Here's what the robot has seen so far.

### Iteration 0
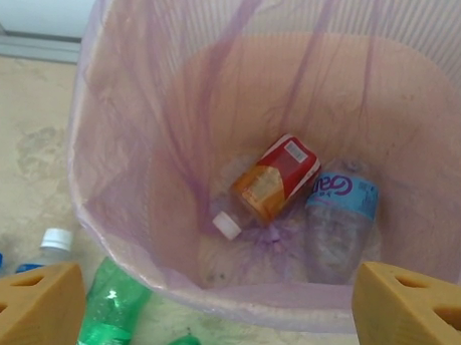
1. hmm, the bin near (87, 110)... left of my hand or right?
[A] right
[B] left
B

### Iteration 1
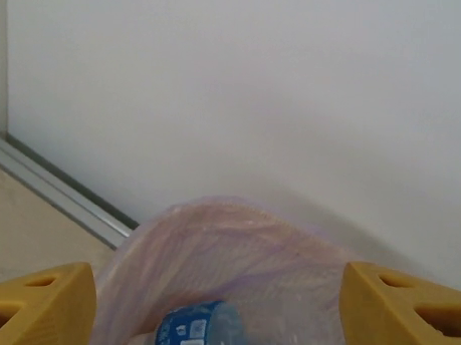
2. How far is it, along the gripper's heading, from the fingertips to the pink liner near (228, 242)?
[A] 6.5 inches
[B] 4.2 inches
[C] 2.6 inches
A
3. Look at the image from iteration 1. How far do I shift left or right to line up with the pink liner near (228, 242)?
Right by 0.3 inches
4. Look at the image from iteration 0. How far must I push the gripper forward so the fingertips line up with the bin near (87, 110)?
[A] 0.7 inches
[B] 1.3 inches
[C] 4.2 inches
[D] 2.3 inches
C
